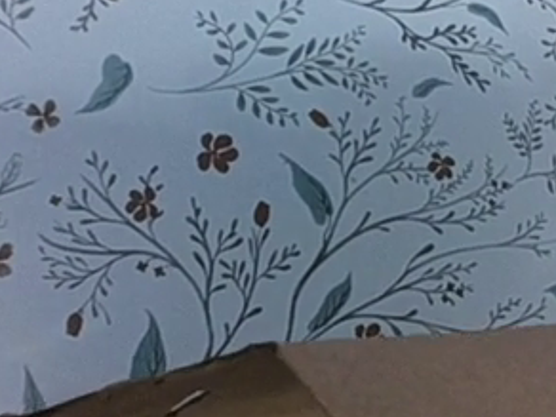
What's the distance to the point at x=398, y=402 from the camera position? about 102mm
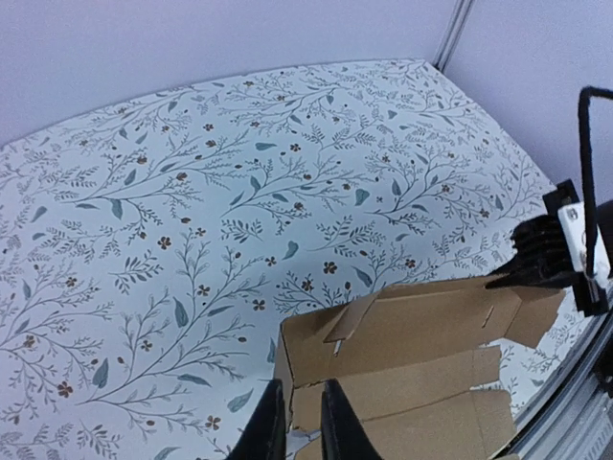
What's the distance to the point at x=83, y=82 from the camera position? about 438mm
